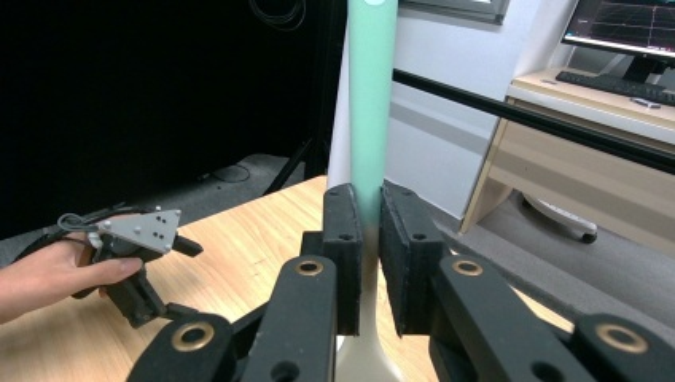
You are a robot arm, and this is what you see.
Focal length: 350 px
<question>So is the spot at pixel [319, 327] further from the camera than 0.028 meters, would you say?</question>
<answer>yes</answer>
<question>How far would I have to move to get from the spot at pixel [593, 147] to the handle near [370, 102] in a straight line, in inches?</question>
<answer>44.6 inches</answer>
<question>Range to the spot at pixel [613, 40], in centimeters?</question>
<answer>140.2 centimeters</answer>
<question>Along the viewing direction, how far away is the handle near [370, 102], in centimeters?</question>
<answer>8.7 centimeters</answer>
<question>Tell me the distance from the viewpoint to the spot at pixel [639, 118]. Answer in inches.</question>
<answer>44.2 inches</answer>
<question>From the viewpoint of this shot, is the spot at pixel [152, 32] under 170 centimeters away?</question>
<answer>yes</answer>
